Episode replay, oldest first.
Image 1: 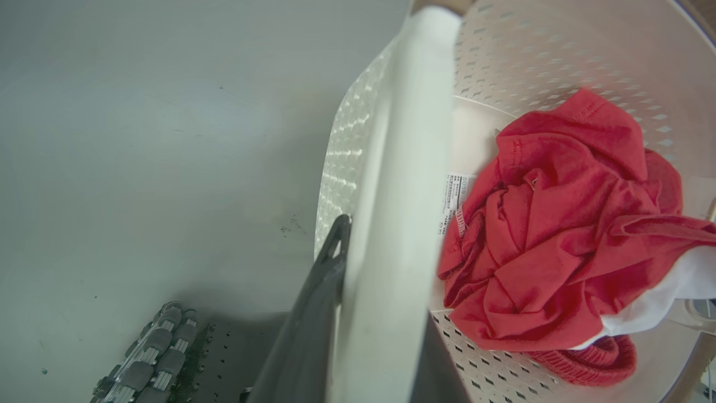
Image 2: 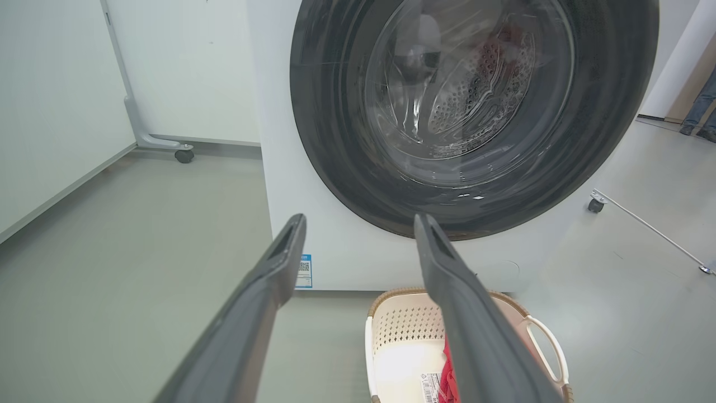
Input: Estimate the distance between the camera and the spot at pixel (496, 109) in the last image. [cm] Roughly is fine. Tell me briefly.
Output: It's about 42 cm away.
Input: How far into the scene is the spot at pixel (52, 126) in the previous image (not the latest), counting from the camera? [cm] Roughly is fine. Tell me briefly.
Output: 27 cm.
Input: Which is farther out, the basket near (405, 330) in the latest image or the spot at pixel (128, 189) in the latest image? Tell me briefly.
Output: Farther: the spot at pixel (128, 189) in the latest image
